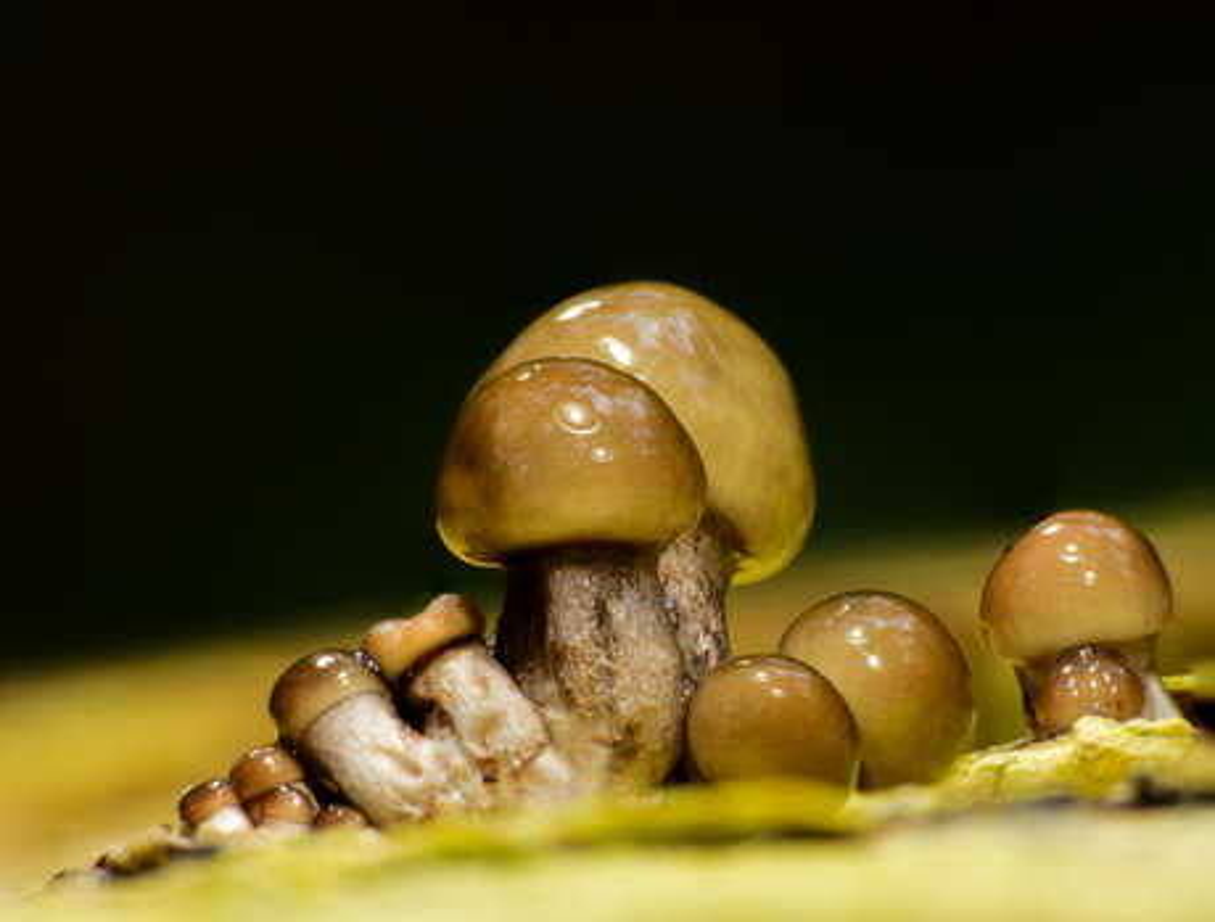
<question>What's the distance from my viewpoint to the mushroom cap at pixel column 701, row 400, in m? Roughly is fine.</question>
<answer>0.10 metres</answer>
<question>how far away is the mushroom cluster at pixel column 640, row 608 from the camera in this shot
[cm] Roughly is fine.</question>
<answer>9 centimetres</answer>
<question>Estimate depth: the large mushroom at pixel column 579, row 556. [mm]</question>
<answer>92 millimetres</answer>
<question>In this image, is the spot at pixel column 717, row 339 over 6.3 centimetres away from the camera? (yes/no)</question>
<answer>Yes</answer>
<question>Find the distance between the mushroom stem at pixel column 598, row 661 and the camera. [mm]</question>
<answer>92 millimetres</answer>
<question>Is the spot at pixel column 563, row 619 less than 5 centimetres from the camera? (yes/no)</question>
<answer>No</answer>
